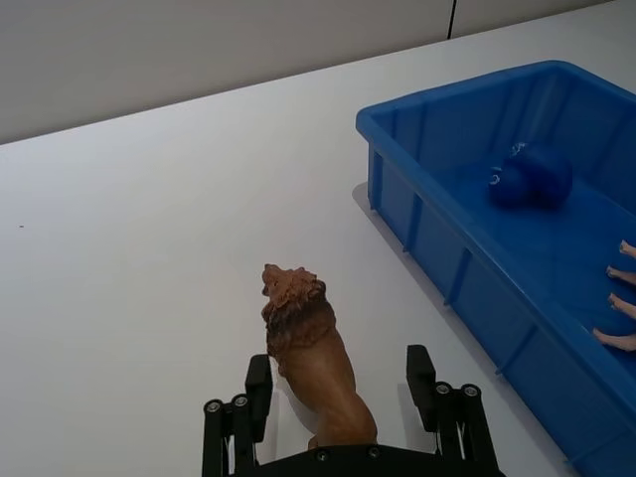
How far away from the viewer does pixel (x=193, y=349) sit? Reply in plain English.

Roughly 21.2 centimeters.

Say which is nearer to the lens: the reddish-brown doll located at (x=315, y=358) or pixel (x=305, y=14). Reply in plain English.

Should be the reddish-brown doll located at (x=315, y=358).

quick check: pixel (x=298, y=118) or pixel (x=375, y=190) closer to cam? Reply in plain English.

Pixel (x=375, y=190) is closer.

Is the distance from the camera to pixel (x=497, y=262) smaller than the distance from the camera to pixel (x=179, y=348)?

yes

